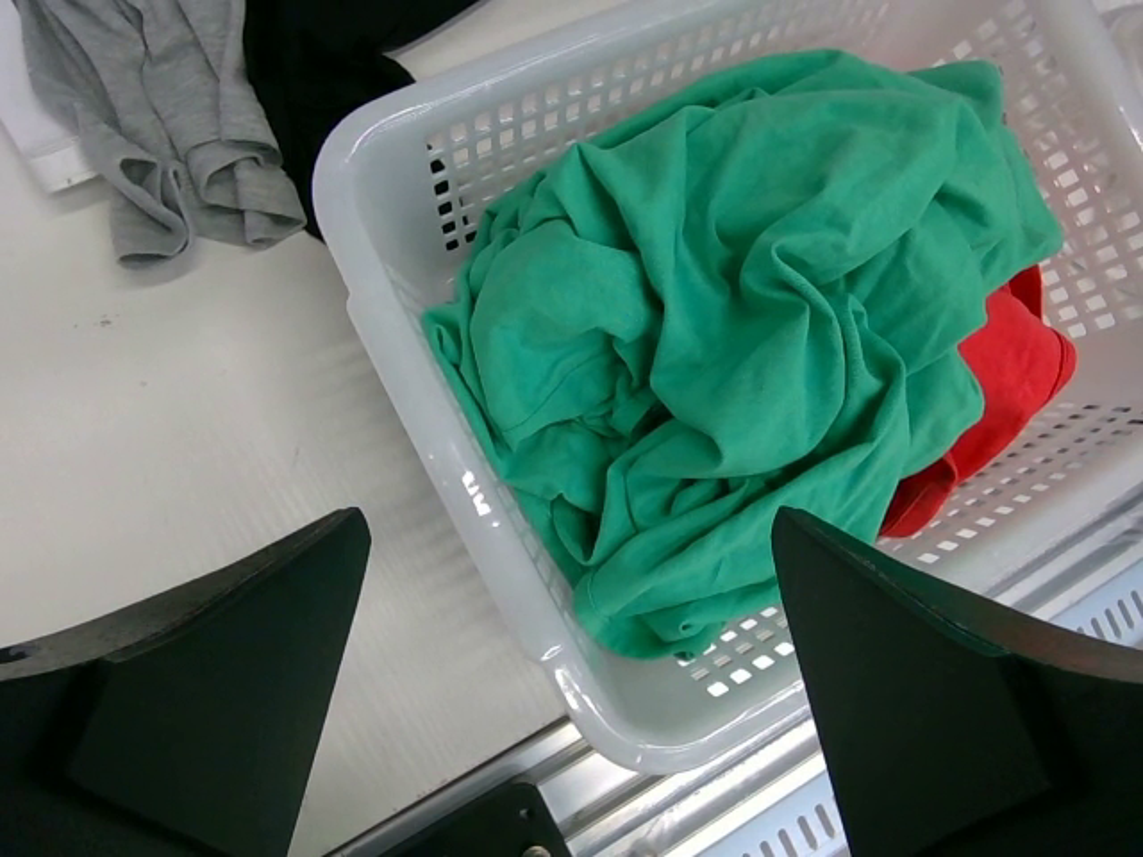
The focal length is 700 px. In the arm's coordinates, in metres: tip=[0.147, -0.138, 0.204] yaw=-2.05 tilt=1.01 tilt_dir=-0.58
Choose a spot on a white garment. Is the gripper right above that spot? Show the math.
White garment: pixel (49, 147)
Spot straight below the gripper: (524, 520)
Gap right in the image ~ -0.205 m
Gap up in the image ~ 0.160 m
Image right, in the arm's axes = (cos(yaw), sin(yaw)) = (cos(-2.05), sin(-2.05)) = (-0.461, -0.887)
Image up, in the arm's axes = (-sin(yaw), cos(yaw)) = (0.887, -0.461)
Move = gap right * image right + gap up * image up = -0.205 * (-0.461, -0.887) + 0.160 * (0.887, -0.461) = (0.236, 0.108) m
New position = tip + move = (0.147, -0.138) + (0.236, 0.108) = (0.383, -0.030) m
Distance to move = sqrt(0.236**2 + 0.108**2) = 0.260 m
Lined up (within 0.02 m)? 0.260 >= 0.02, so no
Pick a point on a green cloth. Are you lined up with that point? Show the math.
Green cloth: pixel (708, 320)
Spot straight below the gripper: (524, 520)
Gap right in the image ~ 0.064 m
Gap up in the image ~ 0.073 m
Image right, in the arm's axes = (cos(yaw), sin(yaw)) = (cos(-2.05), sin(-2.05)) = (-0.461, -0.887)
Image up, in the arm's axes = (-sin(yaw), cos(yaw)) = (0.887, -0.461)
Move = gap right * image right + gap up * image up = 0.064 * (-0.461, -0.887) + 0.073 * (0.887, -0.461) = (0.035, -0.090) m
New position = tip + move = (0.147, -0.138) + (0.035, -0.090) = (0.182, -0.228) m
Distance to move = sqrt(0.035**2 + (-0.090)**2) = 0.097 m
Lined up (within 0.02 m)? 0.097 >= 0.02, so no
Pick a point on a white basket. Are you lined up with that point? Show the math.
White basket: pixel (411, 170)
Spot straight below the gripper: (524, 520)
Gap right in the image ~ -0.045 m
Gap up in the image ~ 0.135 m
Image right, in the arm's axes = (cos(yaw), sin(yaw)) = (cos(-2.05), sin(-2.05)) = (-0.461, -0.887)
Image up, in the arm's axes = (-sin(yaw), cos(yaw)) = (0.887, -0.461)
Move = gap right * image right + gap up * image up = -0.045 * (-0.461, -0.887) + 0.135 * (0.887, -0.461) = (0.140, -0.022) m
New position = tip + move = (0.147, -0.138) + (0.140, -0.022) = (0.287, -0.160) m
Distance to move = sqrt(0.140**2 + (-0.022)**2) = 0.142 m
Lined up (within 0.02 m)? 0.142 >= 0.02, so no
